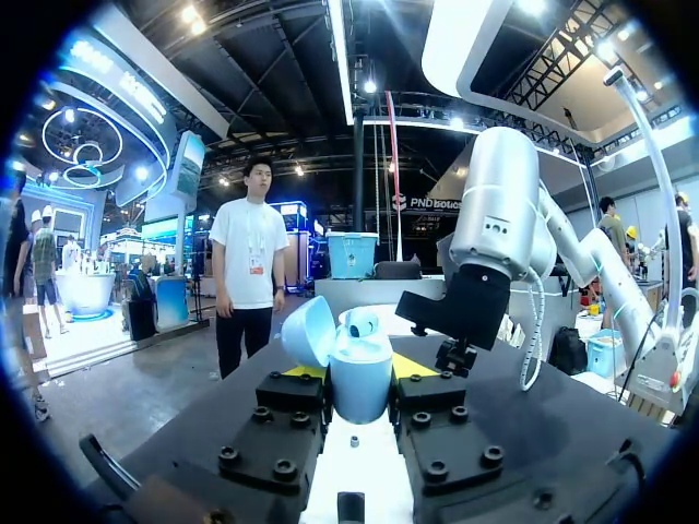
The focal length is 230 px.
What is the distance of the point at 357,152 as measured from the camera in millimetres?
2811

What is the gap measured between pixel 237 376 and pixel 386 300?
3.586ft

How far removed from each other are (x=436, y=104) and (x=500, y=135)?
360.4cm

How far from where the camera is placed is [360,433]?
229mm

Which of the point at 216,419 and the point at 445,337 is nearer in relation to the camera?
the point at 216,419

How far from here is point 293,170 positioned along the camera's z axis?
18.025 ft

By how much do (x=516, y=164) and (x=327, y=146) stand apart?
5810 millimetres

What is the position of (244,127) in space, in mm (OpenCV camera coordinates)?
(-2712, -3279, 4152)

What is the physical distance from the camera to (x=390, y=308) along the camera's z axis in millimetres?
1262

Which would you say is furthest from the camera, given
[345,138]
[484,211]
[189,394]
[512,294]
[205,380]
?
[345,138]

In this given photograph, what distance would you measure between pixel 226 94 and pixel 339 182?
3671 millimetres

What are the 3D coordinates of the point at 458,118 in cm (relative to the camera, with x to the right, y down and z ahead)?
(149.7, -227.2, 274.2)

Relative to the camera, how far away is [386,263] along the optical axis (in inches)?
57.16

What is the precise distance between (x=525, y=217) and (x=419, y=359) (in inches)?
15.78

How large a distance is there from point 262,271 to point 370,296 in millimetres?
648

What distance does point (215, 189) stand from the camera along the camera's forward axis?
17.879 ft

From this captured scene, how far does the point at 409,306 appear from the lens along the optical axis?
23.1 centimetres

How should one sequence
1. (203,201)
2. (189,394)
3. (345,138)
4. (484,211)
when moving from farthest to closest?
(203,201) > (345,138) > (189,394) > (484,211)

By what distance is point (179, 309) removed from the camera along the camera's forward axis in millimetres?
2351

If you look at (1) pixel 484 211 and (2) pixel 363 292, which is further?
(2) pixel 363 292

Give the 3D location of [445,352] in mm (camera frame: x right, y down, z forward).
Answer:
(79, 79, 194)

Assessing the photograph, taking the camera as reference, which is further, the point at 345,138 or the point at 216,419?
the point at 345,138

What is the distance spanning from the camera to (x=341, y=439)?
0.714ft
